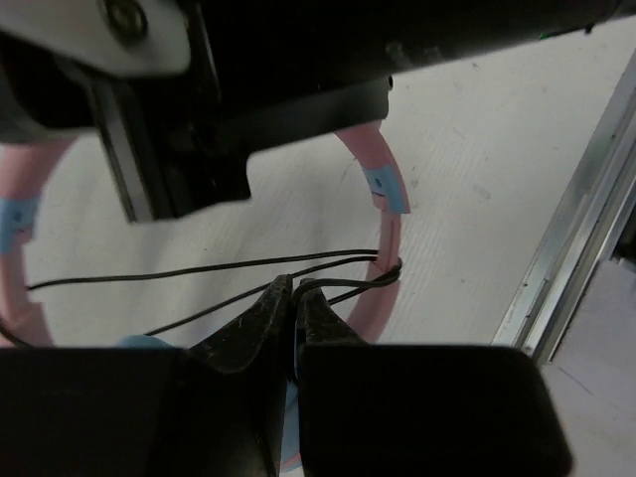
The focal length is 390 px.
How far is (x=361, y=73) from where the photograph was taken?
71mm

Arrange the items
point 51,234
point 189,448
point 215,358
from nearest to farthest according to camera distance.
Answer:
point 189,448 → point 215,358 → point 51,234

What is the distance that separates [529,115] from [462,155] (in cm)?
6.0

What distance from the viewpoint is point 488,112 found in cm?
29.0

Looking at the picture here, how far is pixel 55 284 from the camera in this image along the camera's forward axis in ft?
0.911

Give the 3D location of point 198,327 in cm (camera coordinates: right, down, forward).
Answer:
(-8.1, 6.2, 28.2)

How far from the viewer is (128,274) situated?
0.280m

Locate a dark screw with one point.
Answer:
[124, 12]

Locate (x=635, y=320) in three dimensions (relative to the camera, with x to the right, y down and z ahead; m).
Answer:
(0.248, 0.060, 0.294)

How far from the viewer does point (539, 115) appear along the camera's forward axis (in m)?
0.292

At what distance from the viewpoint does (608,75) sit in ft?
0.963

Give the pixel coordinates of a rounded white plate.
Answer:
(99, 40)

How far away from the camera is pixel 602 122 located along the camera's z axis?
0.966 ft

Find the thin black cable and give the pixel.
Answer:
(199, 269)

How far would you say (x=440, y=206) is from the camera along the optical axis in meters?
0.289

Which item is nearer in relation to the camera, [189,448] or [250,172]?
[189,448]

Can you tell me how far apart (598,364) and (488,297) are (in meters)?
0.100

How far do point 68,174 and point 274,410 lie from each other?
0.865ft

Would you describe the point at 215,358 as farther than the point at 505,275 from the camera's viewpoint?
No

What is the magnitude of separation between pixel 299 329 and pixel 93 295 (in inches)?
9.49
